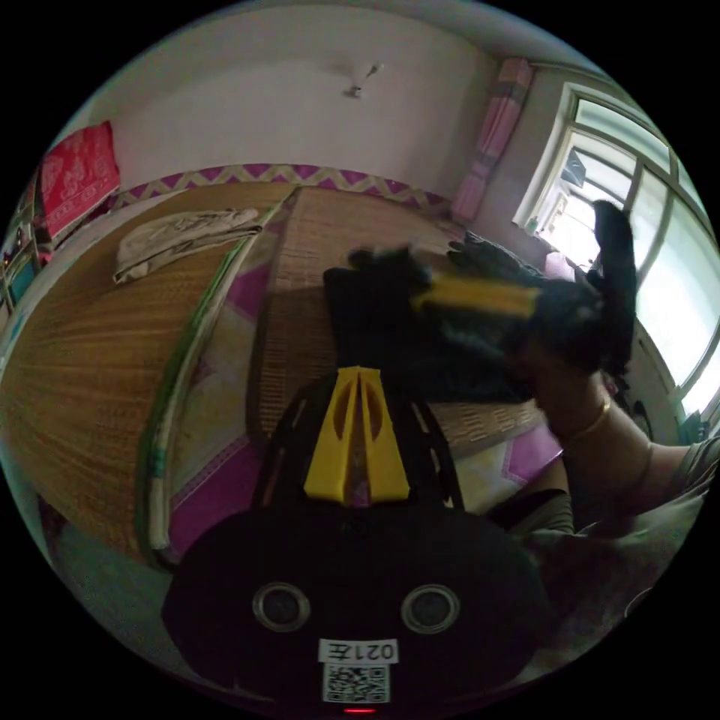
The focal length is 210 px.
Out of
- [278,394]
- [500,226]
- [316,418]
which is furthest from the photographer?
[500,226]

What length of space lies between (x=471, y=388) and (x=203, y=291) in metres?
0.49

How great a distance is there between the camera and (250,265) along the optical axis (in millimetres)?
416

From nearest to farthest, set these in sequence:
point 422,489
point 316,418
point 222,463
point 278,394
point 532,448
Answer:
point 422,489 < point 316,418 < point 222,463 < point 278,394 < point 532,448

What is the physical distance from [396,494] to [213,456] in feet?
0.71

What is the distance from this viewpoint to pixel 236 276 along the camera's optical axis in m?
0.38

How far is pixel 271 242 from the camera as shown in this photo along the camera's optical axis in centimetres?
50.9

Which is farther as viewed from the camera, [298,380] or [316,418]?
[298,380]

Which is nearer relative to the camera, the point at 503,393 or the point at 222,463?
the point at 222,463

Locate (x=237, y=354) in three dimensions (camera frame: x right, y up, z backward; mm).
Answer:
(-179, 19, -270)

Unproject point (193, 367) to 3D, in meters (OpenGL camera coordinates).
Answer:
(-0.229, 0.001, -0.232)

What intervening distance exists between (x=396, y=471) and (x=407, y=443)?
1.3cm

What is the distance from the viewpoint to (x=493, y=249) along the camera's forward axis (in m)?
0.56

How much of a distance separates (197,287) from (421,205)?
217.9 cm

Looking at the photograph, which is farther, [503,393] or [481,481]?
[503,393]

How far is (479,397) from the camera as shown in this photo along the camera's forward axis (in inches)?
12.12

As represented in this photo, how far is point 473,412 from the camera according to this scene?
30.0 cm

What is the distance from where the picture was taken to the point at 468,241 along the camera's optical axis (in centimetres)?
65.5

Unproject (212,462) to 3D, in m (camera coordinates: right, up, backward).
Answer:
(-0.160, -0.100, -0.177)

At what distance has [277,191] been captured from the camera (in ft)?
3.21

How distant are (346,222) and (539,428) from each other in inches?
36.77

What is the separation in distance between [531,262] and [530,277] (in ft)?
3.44

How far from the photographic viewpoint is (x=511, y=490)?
0.25 m
